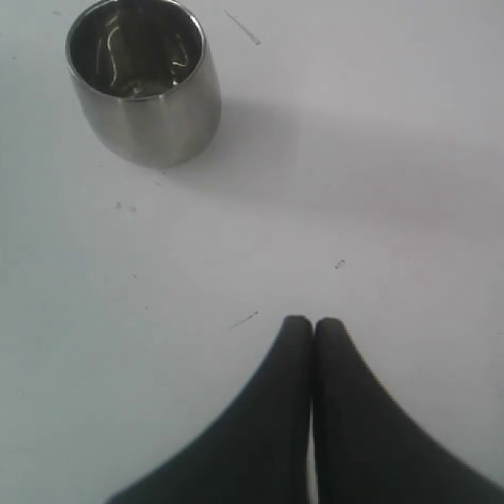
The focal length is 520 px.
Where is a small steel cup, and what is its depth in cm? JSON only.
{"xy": [143, 72], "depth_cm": 34.0}
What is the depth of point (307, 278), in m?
0.32
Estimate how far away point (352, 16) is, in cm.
41.3
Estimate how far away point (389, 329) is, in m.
0.31
